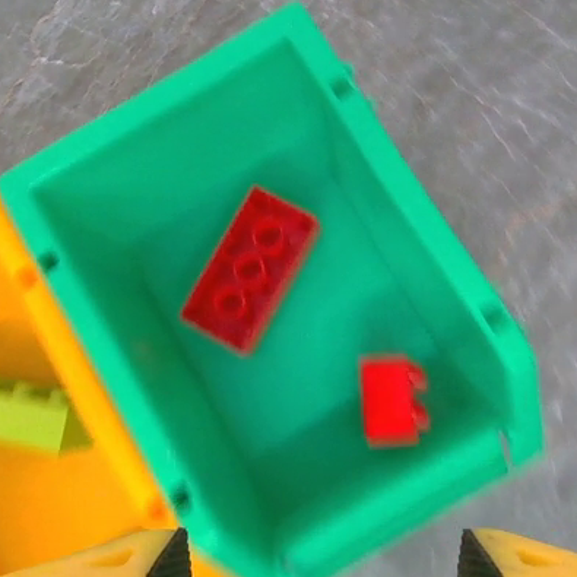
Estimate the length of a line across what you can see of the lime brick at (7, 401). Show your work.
True size ≈ 2.6 cm
Endpoints: (0, 442), (12, 380)
Size in pixels = √((12 − 0)² + (442 − 380)²) = 63 px
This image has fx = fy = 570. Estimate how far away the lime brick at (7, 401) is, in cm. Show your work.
Distance from the camera = focal length × true size ÷ size in pixels = 570 × 2.6 ÷ 63 = 23.5 cm
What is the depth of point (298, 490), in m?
0.250
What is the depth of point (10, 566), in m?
0.256
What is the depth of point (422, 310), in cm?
24.2
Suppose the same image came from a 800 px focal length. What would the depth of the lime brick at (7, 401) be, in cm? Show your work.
Distance from the camera = focal length × true size ÷ size in pixels = 800 × 2.6 ÷ 63 = 33.0 cm
